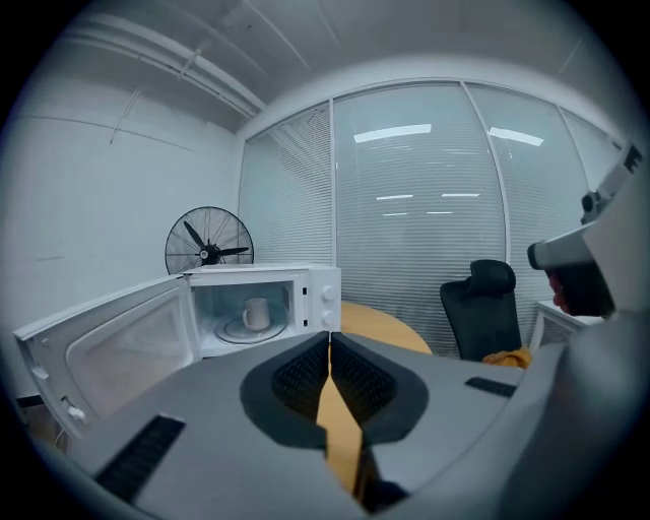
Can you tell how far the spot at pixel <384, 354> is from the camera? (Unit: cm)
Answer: 7.0 centimeters
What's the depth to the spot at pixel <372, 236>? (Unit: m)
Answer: 0.914 meters
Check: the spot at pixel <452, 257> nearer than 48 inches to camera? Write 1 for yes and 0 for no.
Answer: 1
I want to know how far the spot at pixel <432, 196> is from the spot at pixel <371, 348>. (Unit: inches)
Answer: 38.6 inches
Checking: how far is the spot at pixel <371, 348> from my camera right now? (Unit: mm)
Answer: 80 millimeters
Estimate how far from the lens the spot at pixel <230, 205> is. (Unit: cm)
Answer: 143.3 centimeters
